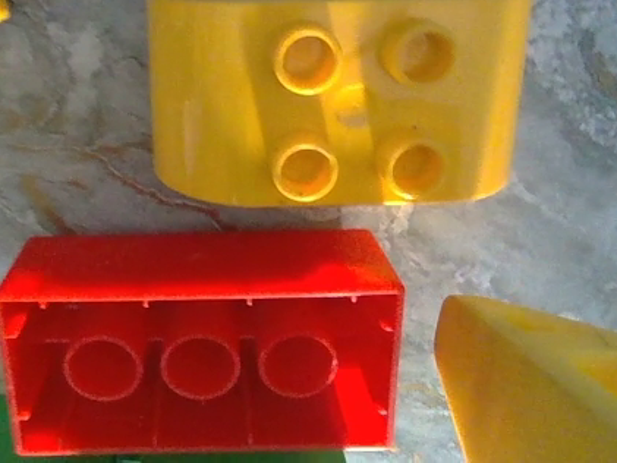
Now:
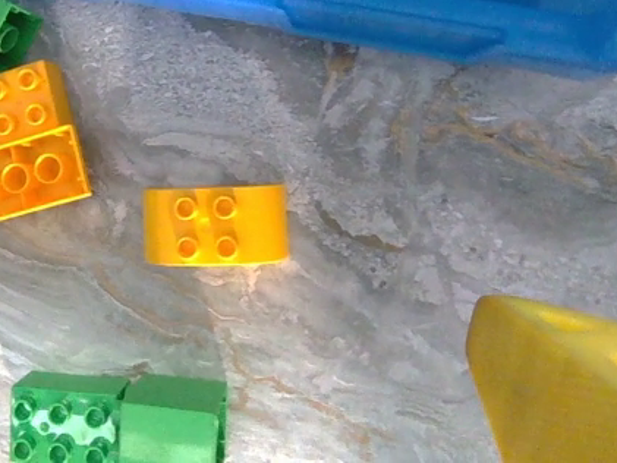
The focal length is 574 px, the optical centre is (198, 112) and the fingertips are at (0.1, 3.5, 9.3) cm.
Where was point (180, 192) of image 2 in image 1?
[277, 13]
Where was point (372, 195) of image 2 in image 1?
out of view
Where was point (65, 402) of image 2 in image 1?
out of view
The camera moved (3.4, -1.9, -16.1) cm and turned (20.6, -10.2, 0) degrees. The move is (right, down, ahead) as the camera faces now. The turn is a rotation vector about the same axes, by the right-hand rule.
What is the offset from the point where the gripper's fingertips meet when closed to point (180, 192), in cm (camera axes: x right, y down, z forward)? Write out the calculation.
Same point in image 1: (277, 13)
Lens distortion: small
Without the rotation = (277, 13) rotated by (-20.6, 10.2, 0) degrees = (386, 222)
Parallax in x = 386 − 180 = 206 px
Pixels from centre = 386 − 198 = 188 px
Depth = (focal length × move right − pixels from centre × move ahead) / parallax = (574 × 3.4 − 188 × (-16.1)) / 206 = (1951.6 − (-3026.8)) / 206 = 4978.4 / 206 = 24.2 cm
Right of the camera = (x − centre x) × depth / focal length = (180 − 198) × 24.2 / 574 = -0.8 cm
Down from the camera = (y − centre y) × depth / focal length = (192 − 112) × 24.2 / 574 = 3.4 cm
From the fingertips = (right, down, depth) − fingertips = (-0.8, 3.4, 24.2) − (0.1, 3.5, 9.3) = (-0.9, -0.1, 14.9) cm
Between the fingers? no
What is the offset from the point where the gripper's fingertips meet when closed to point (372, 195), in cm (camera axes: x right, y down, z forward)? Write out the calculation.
Same point in image 1: out of view, so can't triangulate
Depth by eye ≈ 24.1 cm
Right of the camera = (x − centre x) × depth / focal length = (372 − 198) × 24.1 / 574 = 7.3 cm
Down from the camera = (y − centre y) × depth / focal length = (195 − 112) × 24.1 / 574 = 3.5 cm
From the fingertips = (right, down, depth) − fingertips = (7.3, 3.5, 24.1) − (0.1, 3.5, 9.3) = (7.2, 0.0, 14.8) cm
Between the fingers? no
